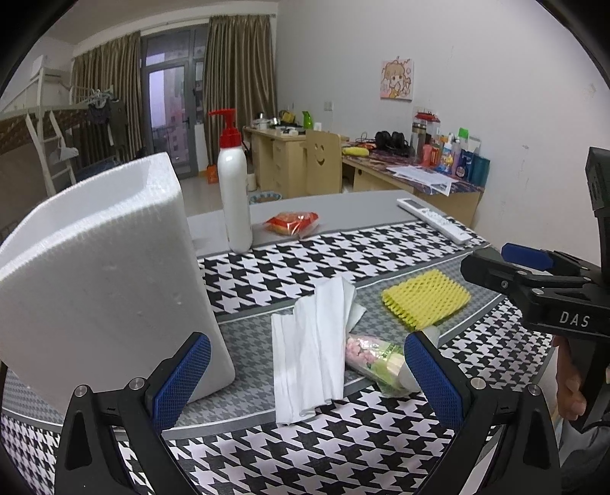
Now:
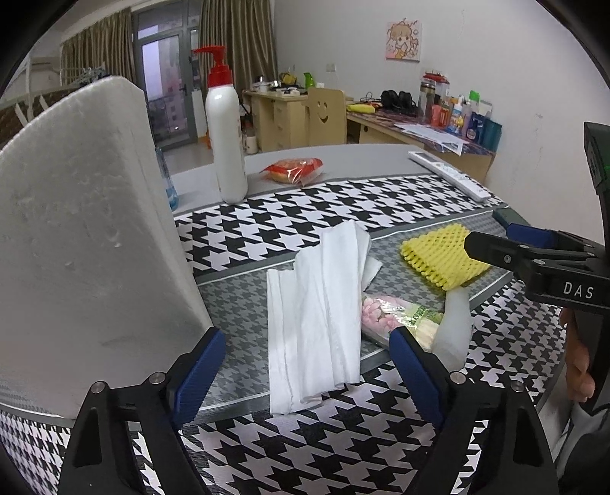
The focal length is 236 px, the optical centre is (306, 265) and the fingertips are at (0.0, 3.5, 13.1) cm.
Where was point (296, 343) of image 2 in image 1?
[295, 370]
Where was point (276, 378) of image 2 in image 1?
[280, 398]
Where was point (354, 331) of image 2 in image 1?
[339, 362]
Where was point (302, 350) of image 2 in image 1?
[300, 376]
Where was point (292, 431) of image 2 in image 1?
[293, 438]
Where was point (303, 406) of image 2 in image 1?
[301, 418]
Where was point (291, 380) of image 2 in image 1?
[292, 399]
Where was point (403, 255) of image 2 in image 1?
[383, 301]
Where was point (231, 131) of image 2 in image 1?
[239, 191]
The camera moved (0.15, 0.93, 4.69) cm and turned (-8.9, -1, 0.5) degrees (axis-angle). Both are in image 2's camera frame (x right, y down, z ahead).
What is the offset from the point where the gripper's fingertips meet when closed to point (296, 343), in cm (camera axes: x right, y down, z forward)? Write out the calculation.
Match in image 1: (295, 370)
Lens distortion: too large to triangulate
Estimated depth ≈ 14.4 cm
Right of the camera ≈ -0.7 cm
Down from the camera ≈ 5.0 cm
Offset = (right, down, depth) − fingertips = (-0.7, 5.0, 14.4) − (0.0, 3.5, 13.1) = (-0.7, 1.5, 1.3) cm
Between the fingers? maybe
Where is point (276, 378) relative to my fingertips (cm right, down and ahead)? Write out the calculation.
Match in image 1: (280, 398)
Lens distortion: too large to triangulate
Estimated depth ≈ 12.8 cm
Right of the camera ≈ -1.8 cm
Down from the camera ≈ 6.7 cm
Offset = (right, down, depth) − fingertips = (-1.8, 6.7, 12.8) − (0.0, 3.5, 13.1) = (-1.8, 3.2, -0.3) cm
Between the fingers? no
